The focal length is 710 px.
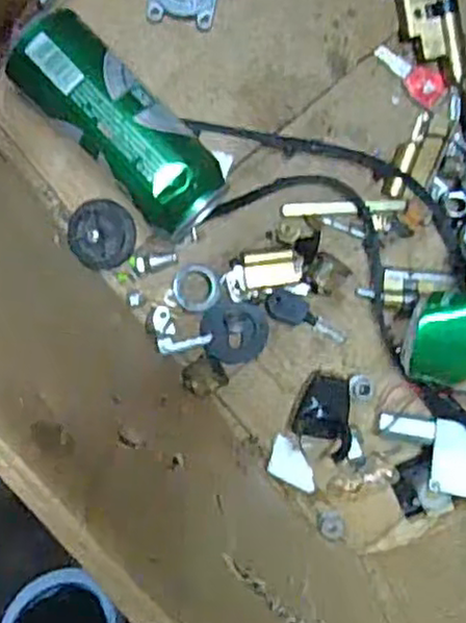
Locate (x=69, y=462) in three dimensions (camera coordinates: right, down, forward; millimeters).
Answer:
(-58, 53, 252)

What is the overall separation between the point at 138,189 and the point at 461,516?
13.31 inches

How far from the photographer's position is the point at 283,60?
1.681 feet

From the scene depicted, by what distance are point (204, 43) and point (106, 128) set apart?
11.7 cm

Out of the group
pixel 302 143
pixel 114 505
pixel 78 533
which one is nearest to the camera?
pixel 78 533

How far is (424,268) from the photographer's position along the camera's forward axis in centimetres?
55.1

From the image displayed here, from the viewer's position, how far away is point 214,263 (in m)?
0.541

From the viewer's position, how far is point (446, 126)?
53.3 centimetres

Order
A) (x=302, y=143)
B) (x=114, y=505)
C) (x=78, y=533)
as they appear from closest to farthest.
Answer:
(x=78, y=533)
(x=114, y=505)
(x=302, y=143)

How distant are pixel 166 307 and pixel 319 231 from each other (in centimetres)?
13.1

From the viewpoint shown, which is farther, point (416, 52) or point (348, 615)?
point (416, 52)

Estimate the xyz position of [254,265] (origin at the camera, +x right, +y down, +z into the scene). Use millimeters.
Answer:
(16, -35, 541)

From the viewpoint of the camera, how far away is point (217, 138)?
51.0cm

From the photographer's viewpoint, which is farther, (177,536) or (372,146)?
(372,146)

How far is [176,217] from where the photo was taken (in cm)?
45.9

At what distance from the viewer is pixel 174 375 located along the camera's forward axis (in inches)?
21.16

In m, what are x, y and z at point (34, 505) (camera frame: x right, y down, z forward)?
(-0.063, 0.062, 0.228)

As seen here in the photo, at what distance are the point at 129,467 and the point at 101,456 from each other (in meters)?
0.023

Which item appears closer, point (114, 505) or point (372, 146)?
point (114, 505)

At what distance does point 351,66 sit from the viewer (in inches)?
20.38

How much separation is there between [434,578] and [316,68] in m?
0.363

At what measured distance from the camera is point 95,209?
1.670 feet

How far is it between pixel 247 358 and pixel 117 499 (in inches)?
11.34
